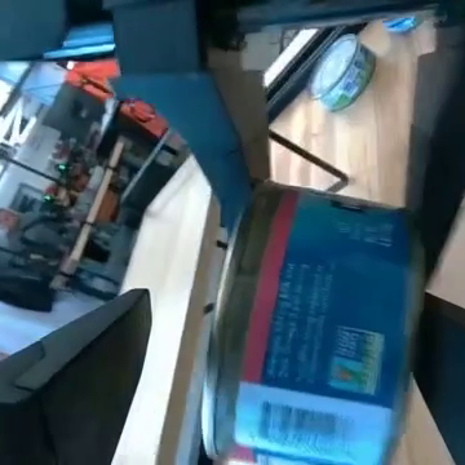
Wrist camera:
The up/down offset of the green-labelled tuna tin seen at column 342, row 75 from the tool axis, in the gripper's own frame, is 0.065 metres up.
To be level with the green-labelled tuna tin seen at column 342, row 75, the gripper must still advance 0.410 metres.
